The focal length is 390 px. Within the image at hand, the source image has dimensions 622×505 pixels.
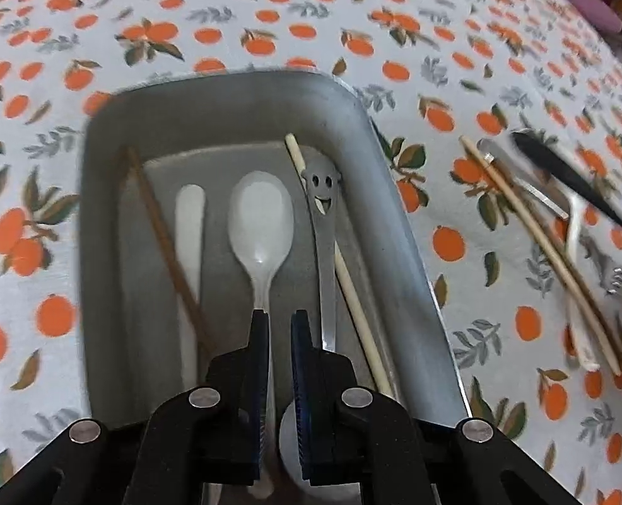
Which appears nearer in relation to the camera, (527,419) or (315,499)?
(315,499)

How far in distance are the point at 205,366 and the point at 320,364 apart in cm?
8.0

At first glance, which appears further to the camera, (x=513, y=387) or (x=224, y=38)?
(x=224, y=38)

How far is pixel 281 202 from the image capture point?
0.185 meters

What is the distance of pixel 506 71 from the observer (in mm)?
293

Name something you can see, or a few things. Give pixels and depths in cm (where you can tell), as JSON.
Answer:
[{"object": "smiley spoon", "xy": [324, 226], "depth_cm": 19.2}, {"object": "white spoon", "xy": [261, 220], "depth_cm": 17.7}, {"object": "flat white utensil", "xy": [190, 239], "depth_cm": 17.3}, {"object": "metal spoon", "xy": [578, 188]}, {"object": "pale chopstick", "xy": [353, 304], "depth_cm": 17.8}, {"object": "metal tray", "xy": [219, 81], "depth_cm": 16.3}]

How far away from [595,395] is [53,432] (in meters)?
0.302

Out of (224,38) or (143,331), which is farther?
(224,38)

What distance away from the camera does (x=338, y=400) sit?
0.269ft

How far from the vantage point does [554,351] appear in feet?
0.635

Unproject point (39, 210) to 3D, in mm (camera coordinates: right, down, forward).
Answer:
(-149, -21, 175)

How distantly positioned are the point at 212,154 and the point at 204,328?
9.6 centimetres

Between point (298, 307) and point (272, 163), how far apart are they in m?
0.081

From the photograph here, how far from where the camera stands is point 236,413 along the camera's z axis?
0.079 meters

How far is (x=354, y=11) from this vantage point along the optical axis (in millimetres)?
286

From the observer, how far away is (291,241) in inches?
7.12

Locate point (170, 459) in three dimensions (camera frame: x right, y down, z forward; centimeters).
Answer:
(-2.5, 3.9, 6.1)

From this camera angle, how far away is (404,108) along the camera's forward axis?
245 mm
